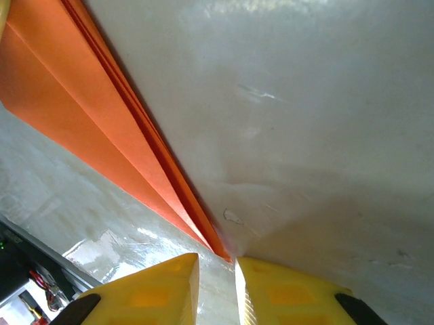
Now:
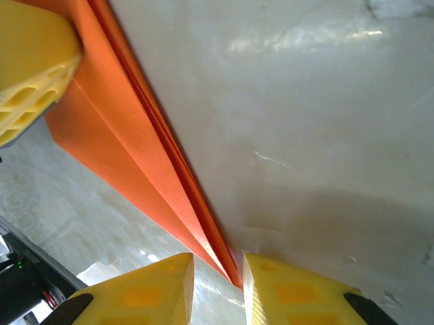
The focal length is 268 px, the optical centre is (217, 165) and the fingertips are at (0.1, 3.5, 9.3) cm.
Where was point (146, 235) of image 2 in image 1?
[120, 204]
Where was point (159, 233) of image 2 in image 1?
[132, 201]
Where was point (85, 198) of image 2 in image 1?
[51, 167]
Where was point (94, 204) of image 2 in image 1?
[61, 174]
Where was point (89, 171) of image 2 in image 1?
[49, 139]
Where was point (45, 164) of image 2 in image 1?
[3, 133]
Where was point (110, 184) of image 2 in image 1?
[73, 151]
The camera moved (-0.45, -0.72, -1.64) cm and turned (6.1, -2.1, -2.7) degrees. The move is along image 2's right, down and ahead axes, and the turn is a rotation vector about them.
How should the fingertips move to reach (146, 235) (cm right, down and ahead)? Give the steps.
In image 1: (120, 204)
Lens distortion: small
With the camera's turn undone = (120, 204) rotated by (-6.1, 2.1, 2.7) degrees = (127, 229)
Disparity in x = 127 - 146 = -19 px
Pixels from centre = 127 - 217 = -90 px
Depth = (focal length · move right - pixels from centre · move ahead) / disparity = (268 · (-0.45) - (-90) · (-1.64)) / (-19) = (-120.6 - 147.6) / (-19) = -268.2 / (-19) = 14.1 cm
Right of the camera = (x - centre x) · depth / focal length = (146 - 217) · 14.1 / 268 = -3.7 cm
Down from the camera = (y - centre y) · depth / focal length = (235 - 165) · 14.1 / 268 = 3.7 cm
From the fingertips = (right, down, depth) - fingertips = (-3.7, 3.7, 14.1) - (0.1, 3.5, 9.3) = (-3.8, 0.2, 4.8) cm
Would the fingertips close on that exact spot? no
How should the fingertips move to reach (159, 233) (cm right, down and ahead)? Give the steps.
In image 1: (132, 201)
Lens distortion: small
With the camera's turn undone = (132, 201) rotated by (-6.1, 2.1, 2.7) degrees = (139, 226)
Disparity in x = 139 - 159 = -20 px
Pixels from centre = 139 - 217 = -78 px
Depth = (focal length · move right - pixels from centre · move ahead) / disparity = (268 · (-0.45) - (-78) · (-1.64)) / (-20) = (-120.6 - 127.92) / (-20) = -248.52 / (-20) = 12.4 cm
Right of the camera = (x - centre x) · depth / focal length = (159 - 217) · 12.4 / 268 = -2.7 cm
Down from the camera = (y - centre y) · depth / focal length = (233 - 165) · 12.4 / 268 = 3.1 cm
From the fingertips = (right, down, depth) - fingertips = (-2.7, 3.1, 12.4) - (0.1, 3.5, 9.3) = (-2.8, -0.4, 3.1) cm
Would the fingertips close on that exact spot? no
